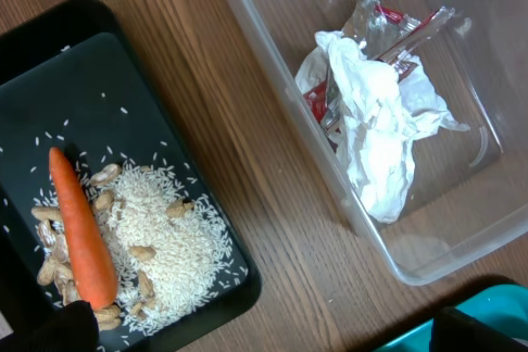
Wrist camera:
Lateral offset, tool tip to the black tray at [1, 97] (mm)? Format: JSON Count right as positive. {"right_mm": -219}
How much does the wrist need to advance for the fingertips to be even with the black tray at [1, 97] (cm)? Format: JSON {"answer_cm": 22.6}
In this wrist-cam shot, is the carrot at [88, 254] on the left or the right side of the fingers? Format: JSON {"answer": "left"}
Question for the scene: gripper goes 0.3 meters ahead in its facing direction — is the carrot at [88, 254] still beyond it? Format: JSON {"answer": false}
